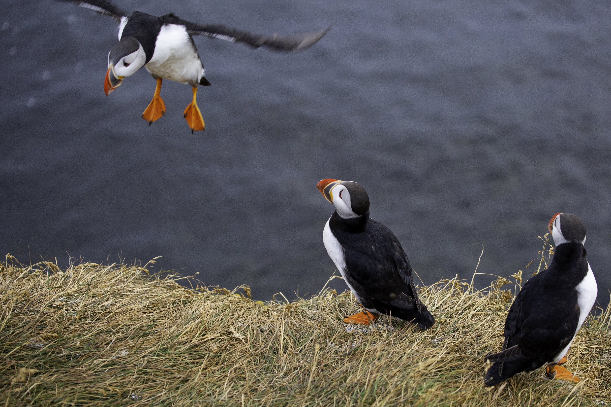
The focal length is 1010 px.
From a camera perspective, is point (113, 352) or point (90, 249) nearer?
point (113, 352)

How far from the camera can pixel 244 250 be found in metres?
11.7

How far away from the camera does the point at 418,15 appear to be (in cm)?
1628

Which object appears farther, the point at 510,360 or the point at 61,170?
the point at 61,170

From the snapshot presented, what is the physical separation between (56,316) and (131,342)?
498 mm

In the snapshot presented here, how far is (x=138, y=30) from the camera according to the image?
8167 mm

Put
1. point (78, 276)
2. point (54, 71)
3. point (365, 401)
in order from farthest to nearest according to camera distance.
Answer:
1. point (54, 71)
2. point (78, 276)
3. point (365, 401)

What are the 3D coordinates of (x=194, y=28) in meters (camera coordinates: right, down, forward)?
(-0.95, -1.50, 8.65)

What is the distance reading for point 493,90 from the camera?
46.2 ft

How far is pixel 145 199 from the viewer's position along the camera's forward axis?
12.5m

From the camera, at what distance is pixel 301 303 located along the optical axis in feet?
24.6

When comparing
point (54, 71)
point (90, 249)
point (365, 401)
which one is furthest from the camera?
point (54, 71)

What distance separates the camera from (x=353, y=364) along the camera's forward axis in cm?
550

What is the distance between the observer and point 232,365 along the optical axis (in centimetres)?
575

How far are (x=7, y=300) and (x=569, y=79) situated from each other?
10.2 m

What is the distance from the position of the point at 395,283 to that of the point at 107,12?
164 inches

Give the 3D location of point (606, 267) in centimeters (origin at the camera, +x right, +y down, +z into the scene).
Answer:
(326, 70, 1098)

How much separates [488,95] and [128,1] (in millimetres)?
5973

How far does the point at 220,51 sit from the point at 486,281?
6.54 metres

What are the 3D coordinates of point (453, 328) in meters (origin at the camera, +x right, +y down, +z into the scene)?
(0.97, 0.83, 6.69)

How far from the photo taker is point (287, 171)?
42.1 feet

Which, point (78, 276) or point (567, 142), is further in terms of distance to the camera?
point (567, 142)

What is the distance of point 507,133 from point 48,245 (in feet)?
19.5
